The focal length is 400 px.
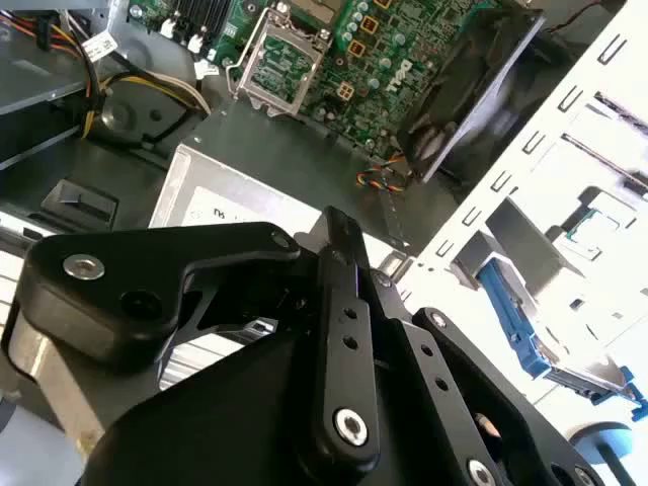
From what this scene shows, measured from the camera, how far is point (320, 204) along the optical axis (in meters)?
0.229

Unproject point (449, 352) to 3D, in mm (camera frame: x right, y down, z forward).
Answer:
(32, 29, 103)

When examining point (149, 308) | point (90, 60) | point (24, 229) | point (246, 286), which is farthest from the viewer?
point (90, 60)

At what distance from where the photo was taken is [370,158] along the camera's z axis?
354 millimetres

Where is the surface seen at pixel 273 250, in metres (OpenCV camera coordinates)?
(-0.013, 0.002, 0.105)

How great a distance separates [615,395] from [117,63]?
461 millimetres

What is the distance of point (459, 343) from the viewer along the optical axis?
0.105 metres

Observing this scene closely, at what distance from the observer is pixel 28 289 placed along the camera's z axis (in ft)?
0.216

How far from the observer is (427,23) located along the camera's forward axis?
0.981 ft

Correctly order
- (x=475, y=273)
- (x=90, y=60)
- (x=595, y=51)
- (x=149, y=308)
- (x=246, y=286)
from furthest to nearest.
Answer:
1. (x=475, y=273)
2. (x=90, y=60)
3. (x=595, y=51)
4. (x=246, y=286)
5. (x=149, y=308)

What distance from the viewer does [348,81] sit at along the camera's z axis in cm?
32.0

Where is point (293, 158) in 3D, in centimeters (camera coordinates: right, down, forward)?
(-2.0, -5.6, 26.5)

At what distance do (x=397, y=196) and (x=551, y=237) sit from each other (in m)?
0.201

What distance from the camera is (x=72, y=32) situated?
27.7 centimetres

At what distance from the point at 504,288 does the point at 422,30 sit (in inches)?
8.69

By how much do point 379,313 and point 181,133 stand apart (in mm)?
306

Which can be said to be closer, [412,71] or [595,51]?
[595,51]

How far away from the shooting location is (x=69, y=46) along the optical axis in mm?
289

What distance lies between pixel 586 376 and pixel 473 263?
13.0cm

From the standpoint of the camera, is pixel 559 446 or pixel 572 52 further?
pixel 572 52

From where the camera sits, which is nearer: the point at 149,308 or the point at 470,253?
the point at 149,308

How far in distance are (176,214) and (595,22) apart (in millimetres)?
222

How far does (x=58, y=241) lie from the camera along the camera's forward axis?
0.073 metres
